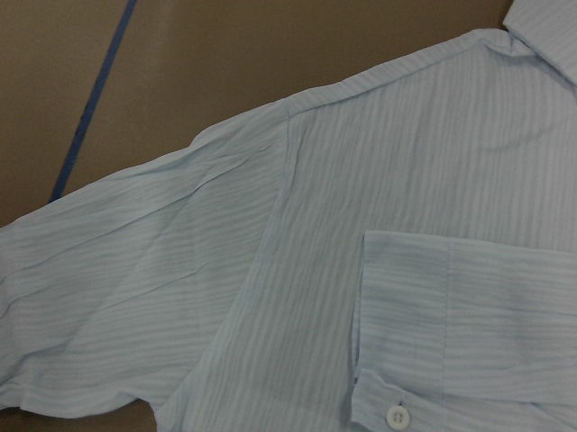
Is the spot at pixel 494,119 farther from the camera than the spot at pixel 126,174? No.
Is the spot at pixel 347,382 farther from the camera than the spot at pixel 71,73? No.
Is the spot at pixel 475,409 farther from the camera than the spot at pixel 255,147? No.
